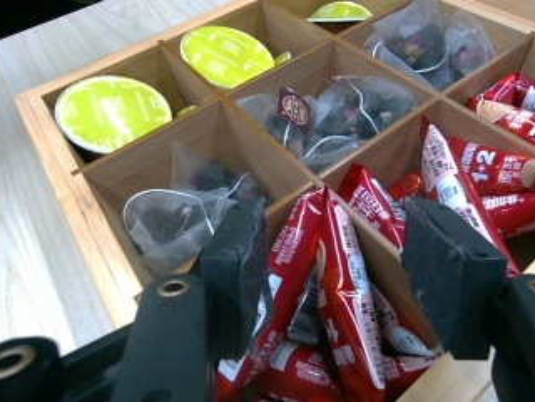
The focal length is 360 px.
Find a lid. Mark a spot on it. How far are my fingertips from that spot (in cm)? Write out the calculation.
Where the fingertips would meet: pixel (332, 221), depth ≈ 11.2 cm
Lid: pixel (111, 108), depth ≈ 18.4 cm
Forward = object depth − fingertip depth = 18.4 − 11.2 = 7.2 cm
Right of the fingertips ≈ -10.7 cm
Down from the fingertips ≈ -5.4 cm
Distance = √(forward² + right² + down²) = √(7.2² + (-10.7)² + (-5.4)²) = 14.0 cm
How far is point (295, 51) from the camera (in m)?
0.221
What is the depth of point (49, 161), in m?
0.153
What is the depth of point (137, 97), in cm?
19.4
